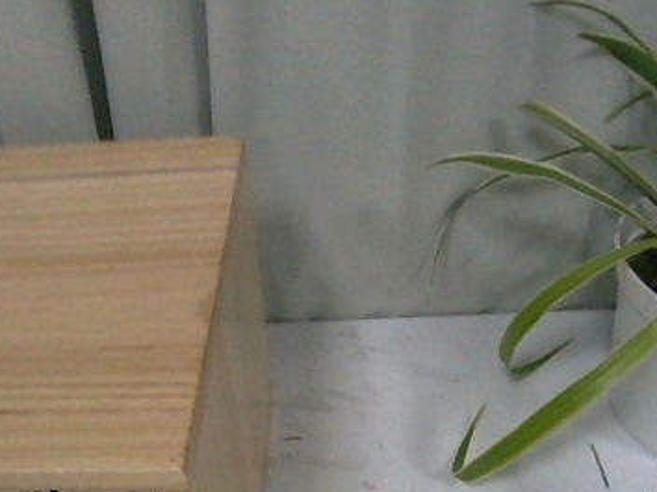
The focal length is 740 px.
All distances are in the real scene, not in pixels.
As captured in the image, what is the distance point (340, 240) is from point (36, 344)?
30.8 centimetres

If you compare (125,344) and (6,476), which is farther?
(125,344)

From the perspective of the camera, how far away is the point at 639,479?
1.595 ft

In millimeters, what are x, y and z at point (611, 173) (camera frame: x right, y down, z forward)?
(186, -46, 514)

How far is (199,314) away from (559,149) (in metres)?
0.31

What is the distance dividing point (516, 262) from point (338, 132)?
180 mm

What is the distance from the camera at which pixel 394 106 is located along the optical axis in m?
0.50

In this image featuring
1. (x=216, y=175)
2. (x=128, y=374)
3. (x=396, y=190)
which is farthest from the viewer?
(x=396, y=190)

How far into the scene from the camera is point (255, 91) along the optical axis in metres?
0.49

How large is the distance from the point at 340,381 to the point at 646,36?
12.20 inches

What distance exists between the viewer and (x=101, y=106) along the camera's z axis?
0.49 meters

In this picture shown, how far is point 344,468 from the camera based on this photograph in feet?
1.64

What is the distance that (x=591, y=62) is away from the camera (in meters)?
0.49

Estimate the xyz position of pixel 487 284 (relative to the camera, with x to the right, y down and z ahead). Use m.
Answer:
(0.126, 0.033, 0.602)

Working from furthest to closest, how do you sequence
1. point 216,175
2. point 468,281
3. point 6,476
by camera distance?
point 468,281 → point 216,175 → point 6,476

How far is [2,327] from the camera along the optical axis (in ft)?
1.00

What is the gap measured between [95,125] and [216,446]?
0.28 metres

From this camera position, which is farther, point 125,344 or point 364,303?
point 364,303

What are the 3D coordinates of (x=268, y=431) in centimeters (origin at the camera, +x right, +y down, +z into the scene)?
(-4.4, 13.4, 51.9)

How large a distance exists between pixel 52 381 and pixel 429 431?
12.55 inches

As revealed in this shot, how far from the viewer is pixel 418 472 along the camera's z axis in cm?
49.5

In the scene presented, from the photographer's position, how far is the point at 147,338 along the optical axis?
296 millimetres

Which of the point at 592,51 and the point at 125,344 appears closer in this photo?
the point at 125,344
